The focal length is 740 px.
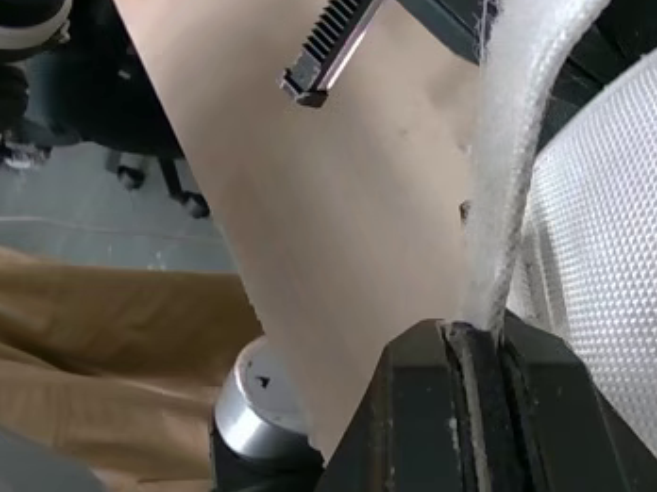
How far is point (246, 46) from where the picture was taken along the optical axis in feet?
1.05

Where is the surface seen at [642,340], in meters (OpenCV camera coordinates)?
(0.054, 0.016, 0.123)

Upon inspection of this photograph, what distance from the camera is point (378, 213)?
242 mm

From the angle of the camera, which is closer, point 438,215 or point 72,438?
point 438,215

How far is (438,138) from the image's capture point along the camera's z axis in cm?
23.0

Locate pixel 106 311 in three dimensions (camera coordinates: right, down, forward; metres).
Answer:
(-0.250, 0.075, 0.872)

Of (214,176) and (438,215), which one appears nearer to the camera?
(438,215)

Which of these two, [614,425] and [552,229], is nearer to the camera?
[614,425]

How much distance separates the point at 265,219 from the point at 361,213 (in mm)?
51

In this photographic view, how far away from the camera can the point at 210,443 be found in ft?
1.56

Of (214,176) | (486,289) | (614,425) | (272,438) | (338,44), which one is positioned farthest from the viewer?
(272,438)

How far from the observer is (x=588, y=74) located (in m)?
0.16

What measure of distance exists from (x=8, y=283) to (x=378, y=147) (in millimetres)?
672

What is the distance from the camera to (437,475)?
0.06 meters

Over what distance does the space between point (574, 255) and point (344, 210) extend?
12.0 cm

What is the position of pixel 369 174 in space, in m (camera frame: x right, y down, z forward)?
(0.014, -0.024, 0.249)

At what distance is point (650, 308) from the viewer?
0.407 ft

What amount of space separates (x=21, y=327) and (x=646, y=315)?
0.78 metres

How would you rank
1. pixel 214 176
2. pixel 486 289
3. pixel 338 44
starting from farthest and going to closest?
pixel 214 176 > pixel 338 44 > pixel 486 289

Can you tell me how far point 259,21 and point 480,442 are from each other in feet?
0.91

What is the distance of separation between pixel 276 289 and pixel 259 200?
0.04 meters

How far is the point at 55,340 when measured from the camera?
833mm

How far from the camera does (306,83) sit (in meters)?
0.22
